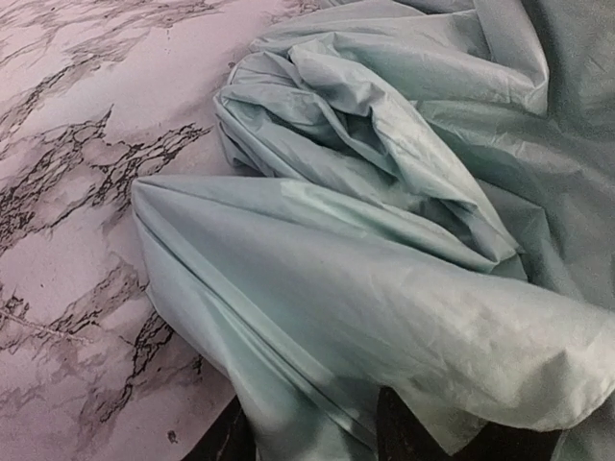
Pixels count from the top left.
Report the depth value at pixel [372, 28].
~0.118 m.
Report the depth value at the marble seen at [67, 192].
~0.120 m.
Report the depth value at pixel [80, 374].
~0.098 m.
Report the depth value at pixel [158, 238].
~0.115 m.
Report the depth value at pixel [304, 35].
~0.128 m.
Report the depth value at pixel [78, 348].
~0.101 m.
